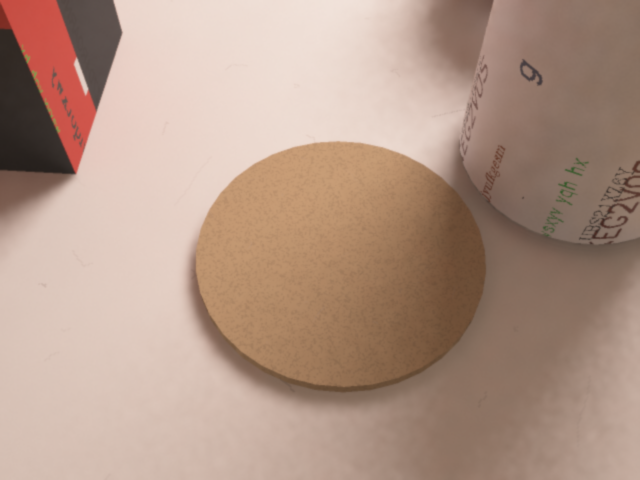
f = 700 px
From where the picture was taken, the surface at column 523, row 109 is about 186 mm away.
The segment joining the coaster at column 340, row 266 and the surface at column 329, row 425 has a length of 47 mm.
The depth of the surface at column 592, row 183 is 190 mm.
A string stretched from the surface at column 528, row 424 to the surface at column 592, row 183 would measure 67 mm.
The direct distance between the surface at column 122, row 5 and the surface at column 304, row 158 works out to 111 mm.
